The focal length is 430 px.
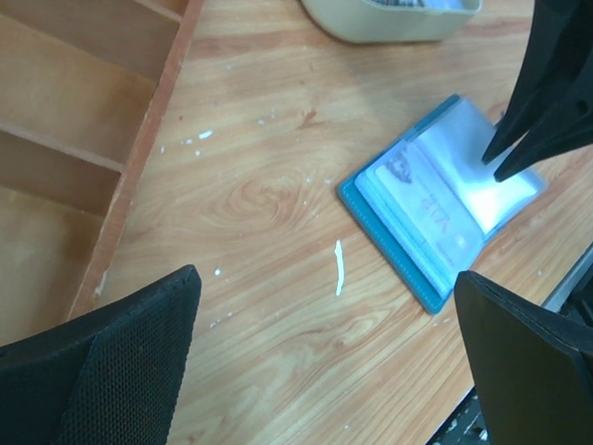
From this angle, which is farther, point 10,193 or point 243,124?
point 243,124

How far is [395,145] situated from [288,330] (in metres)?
0.155

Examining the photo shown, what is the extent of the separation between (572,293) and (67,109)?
39.6 cm

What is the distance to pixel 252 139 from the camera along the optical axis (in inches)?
10.22

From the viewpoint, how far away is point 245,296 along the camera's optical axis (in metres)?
0.220

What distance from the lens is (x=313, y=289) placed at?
240 mm

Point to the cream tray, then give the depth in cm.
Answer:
(370, 20), 30.8 cm

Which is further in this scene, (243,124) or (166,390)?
(243,124)

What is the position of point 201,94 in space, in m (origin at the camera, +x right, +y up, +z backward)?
(-0.054, 0.073, -0.254)

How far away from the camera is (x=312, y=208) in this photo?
0.261 metres

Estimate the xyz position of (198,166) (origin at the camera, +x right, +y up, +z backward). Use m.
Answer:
(-0.052, 0.030, -0.236)

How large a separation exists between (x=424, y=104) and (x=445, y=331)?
189 mm

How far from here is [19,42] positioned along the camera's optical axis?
0.209m

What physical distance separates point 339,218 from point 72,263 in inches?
5.76

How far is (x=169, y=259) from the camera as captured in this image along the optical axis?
0.689ft

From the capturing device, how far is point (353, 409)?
22.5 cm

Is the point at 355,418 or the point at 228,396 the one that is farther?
the point at 355,418

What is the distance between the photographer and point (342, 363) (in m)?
0.231
